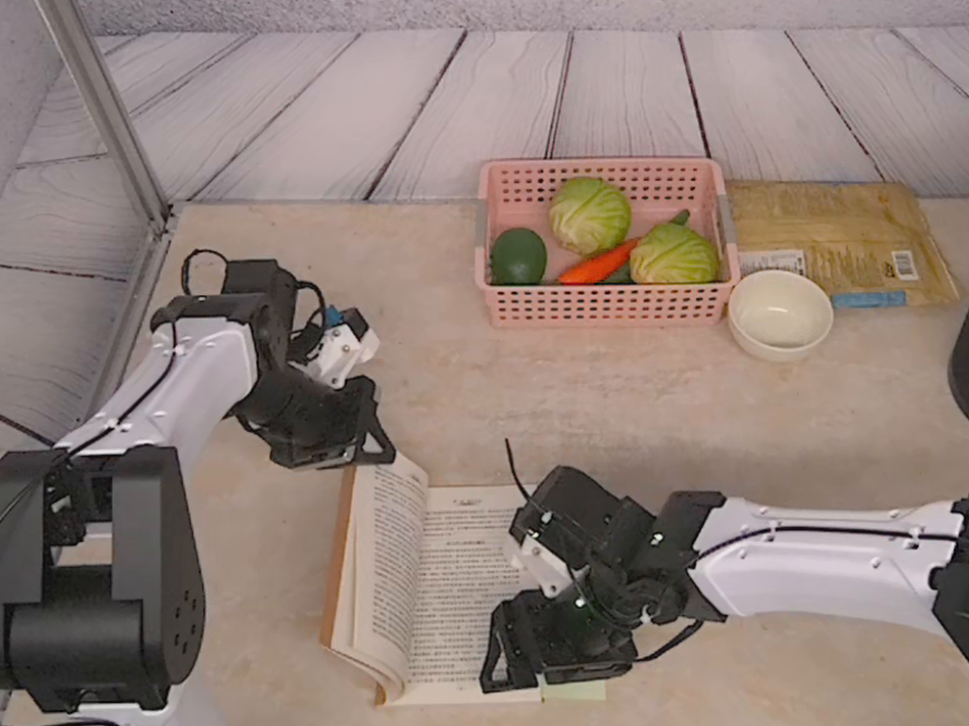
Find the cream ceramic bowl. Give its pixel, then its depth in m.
(775, 315), 1.082 m
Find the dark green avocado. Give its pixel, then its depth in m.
(518, 256), 1.125 m
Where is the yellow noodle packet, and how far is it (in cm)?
(873, 245), 116.3 cm
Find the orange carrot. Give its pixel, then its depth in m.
(590, 270), 1.141 m
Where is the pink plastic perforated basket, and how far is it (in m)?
(511, 195), 1.210 m
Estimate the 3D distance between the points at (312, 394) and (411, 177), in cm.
49.9
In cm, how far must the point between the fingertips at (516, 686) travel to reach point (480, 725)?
5.3
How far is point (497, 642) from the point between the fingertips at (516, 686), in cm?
6.6
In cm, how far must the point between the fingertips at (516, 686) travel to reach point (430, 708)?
8.6
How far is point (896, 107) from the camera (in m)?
1.161
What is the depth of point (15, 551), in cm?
48.4
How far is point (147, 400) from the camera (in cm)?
56.3
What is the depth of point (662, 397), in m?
1.050
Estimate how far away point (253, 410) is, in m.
0.762
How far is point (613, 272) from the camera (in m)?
1.139
